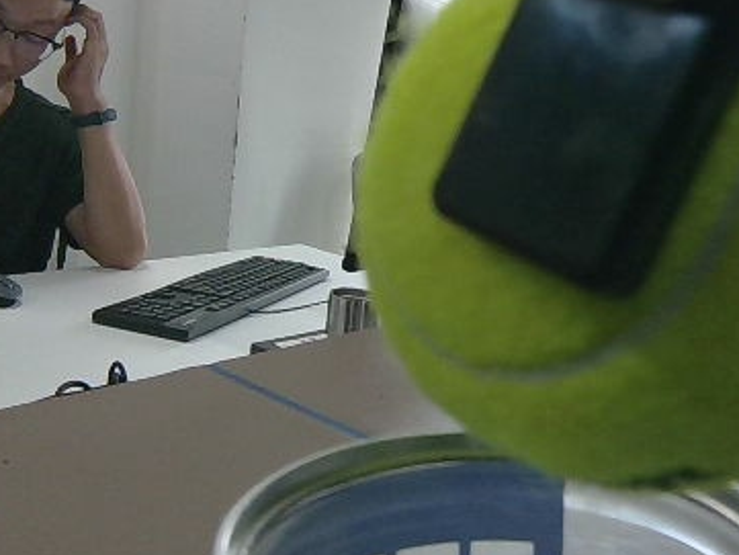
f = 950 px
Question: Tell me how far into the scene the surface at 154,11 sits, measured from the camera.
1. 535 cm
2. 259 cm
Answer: 2

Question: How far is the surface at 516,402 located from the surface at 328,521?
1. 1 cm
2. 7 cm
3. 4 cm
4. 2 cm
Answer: 2

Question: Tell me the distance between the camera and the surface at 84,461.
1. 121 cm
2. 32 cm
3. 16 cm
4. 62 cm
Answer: 4

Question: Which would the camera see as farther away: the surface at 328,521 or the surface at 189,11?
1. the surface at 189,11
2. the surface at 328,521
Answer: 1

